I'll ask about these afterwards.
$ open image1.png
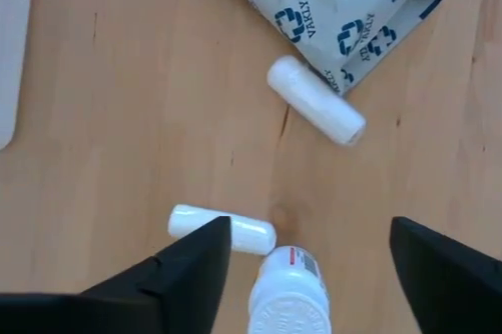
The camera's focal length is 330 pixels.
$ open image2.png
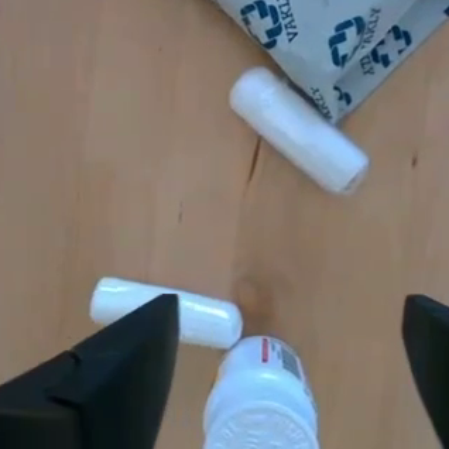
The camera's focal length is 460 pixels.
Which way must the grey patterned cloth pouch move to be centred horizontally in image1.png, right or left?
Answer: left
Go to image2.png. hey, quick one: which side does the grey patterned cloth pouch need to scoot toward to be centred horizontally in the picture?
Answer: left
